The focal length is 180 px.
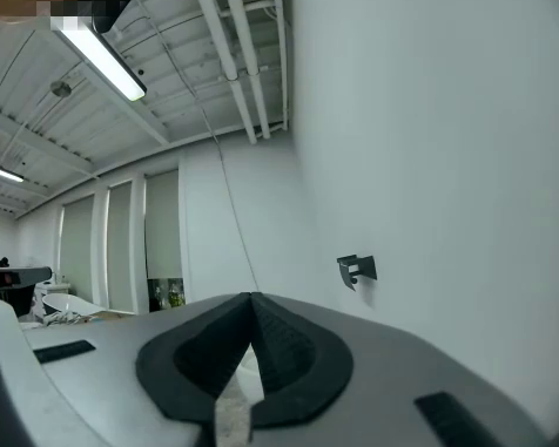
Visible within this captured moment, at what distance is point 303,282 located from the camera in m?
1.803

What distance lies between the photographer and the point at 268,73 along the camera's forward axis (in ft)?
4.782

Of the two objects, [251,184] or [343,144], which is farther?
[251,184]

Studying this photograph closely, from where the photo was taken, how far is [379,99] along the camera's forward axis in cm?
40.8

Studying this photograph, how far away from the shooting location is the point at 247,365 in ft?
3.688

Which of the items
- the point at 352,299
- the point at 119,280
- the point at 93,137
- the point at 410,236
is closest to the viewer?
the point at 410,236

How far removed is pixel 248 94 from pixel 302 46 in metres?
1.050

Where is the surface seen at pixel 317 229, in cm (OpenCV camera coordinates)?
(35.4, 5.7, 165.5)

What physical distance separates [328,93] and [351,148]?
0.316 metres

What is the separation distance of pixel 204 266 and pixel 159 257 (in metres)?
0.866

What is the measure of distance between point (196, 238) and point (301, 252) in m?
1.206

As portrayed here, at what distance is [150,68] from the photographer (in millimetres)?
1004

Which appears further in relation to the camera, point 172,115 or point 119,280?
point 119,280

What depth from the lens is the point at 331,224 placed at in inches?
47.14

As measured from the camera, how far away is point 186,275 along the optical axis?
1884 millimetres

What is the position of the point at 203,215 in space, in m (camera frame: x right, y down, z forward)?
(-0.902, -0.088, 1.985)

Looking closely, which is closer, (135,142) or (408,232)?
(408,232)

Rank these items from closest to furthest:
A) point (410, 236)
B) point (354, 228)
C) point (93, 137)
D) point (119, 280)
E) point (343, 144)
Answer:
point (410, 236), point (343, 144), point (354, 228), point (93, 137), point (119, 280)

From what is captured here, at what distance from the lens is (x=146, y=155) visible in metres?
1.978

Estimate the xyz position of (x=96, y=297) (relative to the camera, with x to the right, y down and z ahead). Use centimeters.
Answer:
(-280.0, 130.1, 184.0)

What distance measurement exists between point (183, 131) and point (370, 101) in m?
2.281

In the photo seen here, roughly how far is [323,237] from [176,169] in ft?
7.473

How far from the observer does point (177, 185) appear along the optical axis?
7.369ft
